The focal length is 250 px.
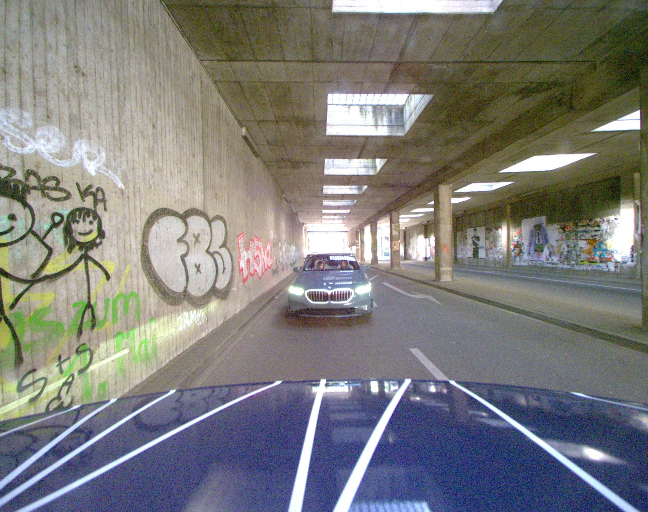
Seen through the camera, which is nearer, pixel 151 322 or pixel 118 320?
pixel 118 320

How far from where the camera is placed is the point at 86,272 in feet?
7.48

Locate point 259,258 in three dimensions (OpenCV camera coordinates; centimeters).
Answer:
(-225, 8, 864)

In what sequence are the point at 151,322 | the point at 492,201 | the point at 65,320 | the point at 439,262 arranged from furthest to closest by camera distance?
the point at 492,201 > the point at 439,262 > the point at 151,322 > the point at 65,320

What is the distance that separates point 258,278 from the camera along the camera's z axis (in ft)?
27.6

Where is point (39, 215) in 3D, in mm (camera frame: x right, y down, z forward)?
(-2170, -312, 1903)

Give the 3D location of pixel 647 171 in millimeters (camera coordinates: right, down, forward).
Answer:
(4889, -1271, 3793)

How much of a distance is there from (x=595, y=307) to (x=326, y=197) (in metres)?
12.0

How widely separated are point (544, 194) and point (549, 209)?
0.95 meters

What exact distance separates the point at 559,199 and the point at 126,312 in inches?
761

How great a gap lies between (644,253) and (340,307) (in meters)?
4.84

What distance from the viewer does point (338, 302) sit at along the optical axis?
4956mm

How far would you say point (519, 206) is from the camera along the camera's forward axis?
16.9m

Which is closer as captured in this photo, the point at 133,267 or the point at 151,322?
the point at 133,267

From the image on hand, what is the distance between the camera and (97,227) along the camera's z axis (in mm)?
2386

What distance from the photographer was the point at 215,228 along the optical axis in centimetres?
502

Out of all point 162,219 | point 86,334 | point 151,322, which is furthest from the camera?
point 162,219

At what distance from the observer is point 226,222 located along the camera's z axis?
567 cm

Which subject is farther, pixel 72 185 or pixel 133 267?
pixel 133 267

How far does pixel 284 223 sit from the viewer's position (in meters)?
14.6

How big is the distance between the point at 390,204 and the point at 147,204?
16.3m

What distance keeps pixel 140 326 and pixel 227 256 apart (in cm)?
287

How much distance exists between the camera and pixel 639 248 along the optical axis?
12.8 ft
